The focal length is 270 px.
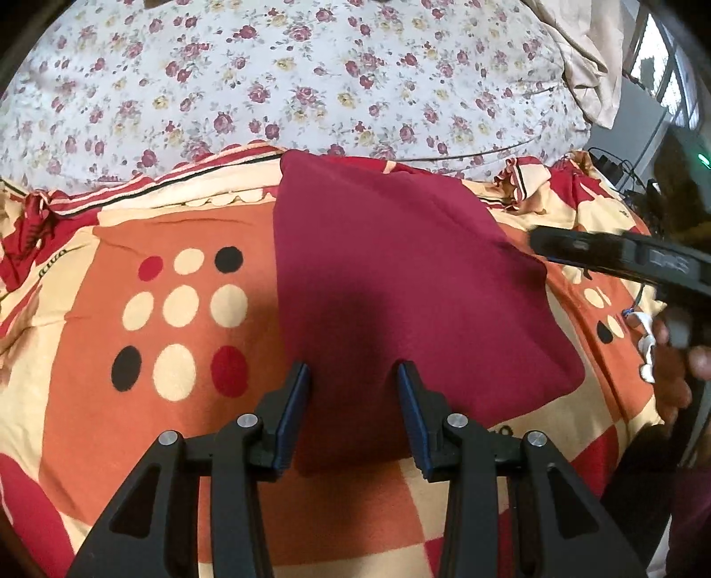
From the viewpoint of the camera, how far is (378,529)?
0.338ft

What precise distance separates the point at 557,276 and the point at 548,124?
433 mm

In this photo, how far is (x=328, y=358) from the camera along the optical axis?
13.2 centimetres

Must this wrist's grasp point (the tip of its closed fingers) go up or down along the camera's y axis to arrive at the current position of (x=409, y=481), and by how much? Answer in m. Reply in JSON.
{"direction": "down", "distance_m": 0.068}

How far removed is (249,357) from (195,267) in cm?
9.9

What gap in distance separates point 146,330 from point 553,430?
31.9 cm

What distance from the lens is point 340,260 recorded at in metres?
0.161

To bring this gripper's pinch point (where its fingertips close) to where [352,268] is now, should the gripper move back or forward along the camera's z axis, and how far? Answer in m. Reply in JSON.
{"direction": "forward", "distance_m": 0.027}

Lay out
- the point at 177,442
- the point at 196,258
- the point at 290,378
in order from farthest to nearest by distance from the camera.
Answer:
the point at 196,258 > the point at 290,378 > the point at 177,442

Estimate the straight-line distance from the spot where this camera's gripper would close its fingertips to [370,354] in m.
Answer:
0.011

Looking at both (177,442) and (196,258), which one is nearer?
(177,442)

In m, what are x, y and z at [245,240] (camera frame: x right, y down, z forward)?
(-0.100, -0.053, 0.231)

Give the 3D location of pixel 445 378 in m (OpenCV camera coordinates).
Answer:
(0.047, 0.042, 0.133)

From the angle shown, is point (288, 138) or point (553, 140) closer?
point (288, 138)

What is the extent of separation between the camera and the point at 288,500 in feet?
0.353

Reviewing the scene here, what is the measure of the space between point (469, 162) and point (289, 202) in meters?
0.365

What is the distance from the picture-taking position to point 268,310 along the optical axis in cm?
18.3

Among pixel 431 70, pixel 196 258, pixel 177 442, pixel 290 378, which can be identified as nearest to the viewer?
pixel 177 442

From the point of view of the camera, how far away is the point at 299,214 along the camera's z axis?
0.615ft

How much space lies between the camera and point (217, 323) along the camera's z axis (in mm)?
168

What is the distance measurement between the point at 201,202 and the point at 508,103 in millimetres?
592

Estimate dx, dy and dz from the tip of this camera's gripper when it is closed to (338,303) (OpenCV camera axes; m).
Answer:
(-0.009, -0.032, 0.016)

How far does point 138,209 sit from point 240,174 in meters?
0.139

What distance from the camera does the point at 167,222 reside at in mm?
236

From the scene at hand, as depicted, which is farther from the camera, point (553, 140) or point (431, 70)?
point (553, 140)

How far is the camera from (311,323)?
14.4 centimetres

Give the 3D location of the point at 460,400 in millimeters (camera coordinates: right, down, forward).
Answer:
(56, 54, 130)
